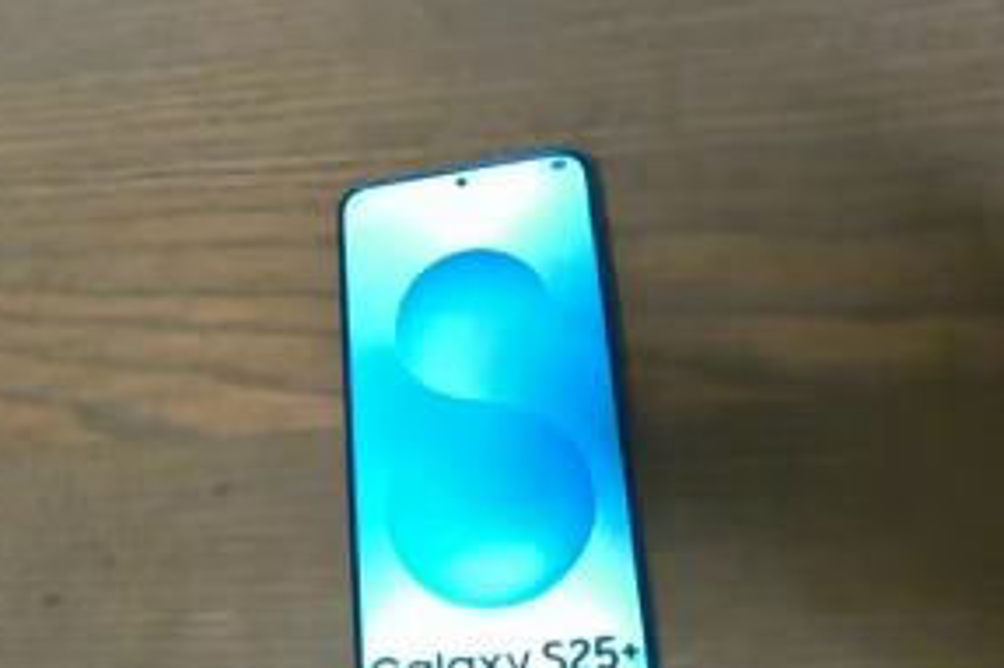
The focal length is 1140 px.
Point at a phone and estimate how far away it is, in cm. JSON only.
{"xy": [505, 631], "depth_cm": 28.6}
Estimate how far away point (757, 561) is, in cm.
28.8
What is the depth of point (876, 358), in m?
0.298
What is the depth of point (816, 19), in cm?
33.4
